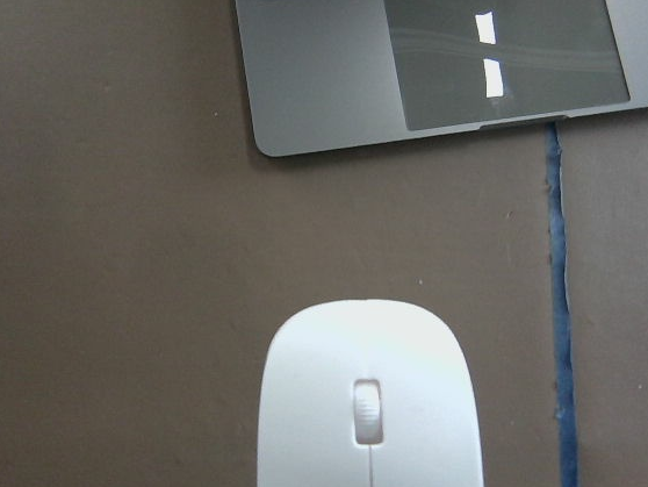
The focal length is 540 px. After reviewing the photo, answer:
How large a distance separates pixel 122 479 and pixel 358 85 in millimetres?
242

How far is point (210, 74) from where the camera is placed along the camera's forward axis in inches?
12.20

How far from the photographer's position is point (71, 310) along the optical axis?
0.928 ft

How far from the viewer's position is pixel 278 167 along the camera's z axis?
303 millimetres

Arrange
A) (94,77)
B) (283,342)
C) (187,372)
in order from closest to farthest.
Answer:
(283,342)
(187,372)
(94,77)

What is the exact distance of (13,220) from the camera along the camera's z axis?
289 mm

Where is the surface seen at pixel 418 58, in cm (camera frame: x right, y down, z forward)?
(5.5, -10.7, 31.1)

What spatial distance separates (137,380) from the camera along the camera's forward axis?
0.915 feet

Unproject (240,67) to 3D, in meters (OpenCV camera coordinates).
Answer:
(-0.048, -0.101, 0.312)

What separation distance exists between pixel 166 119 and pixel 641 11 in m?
0.294

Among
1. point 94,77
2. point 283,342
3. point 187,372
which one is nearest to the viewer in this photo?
point 283,342

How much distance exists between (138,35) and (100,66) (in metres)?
0.028

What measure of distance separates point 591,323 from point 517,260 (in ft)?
0.176

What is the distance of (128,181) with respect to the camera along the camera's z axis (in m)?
0.296

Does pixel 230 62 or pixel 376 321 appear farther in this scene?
pixel 230 62

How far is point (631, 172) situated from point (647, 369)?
11.3cm

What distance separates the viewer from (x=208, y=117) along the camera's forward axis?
1.002ft

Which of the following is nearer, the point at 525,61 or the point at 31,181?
the point at 31,181

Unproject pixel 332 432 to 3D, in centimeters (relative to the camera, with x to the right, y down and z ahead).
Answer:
(0.2, 4.6, 13.2)

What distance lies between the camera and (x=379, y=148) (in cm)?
30.8

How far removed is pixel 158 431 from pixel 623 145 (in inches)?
12.07

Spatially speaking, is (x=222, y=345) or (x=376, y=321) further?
(x=222, y=345)

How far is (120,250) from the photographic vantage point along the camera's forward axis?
0.290m
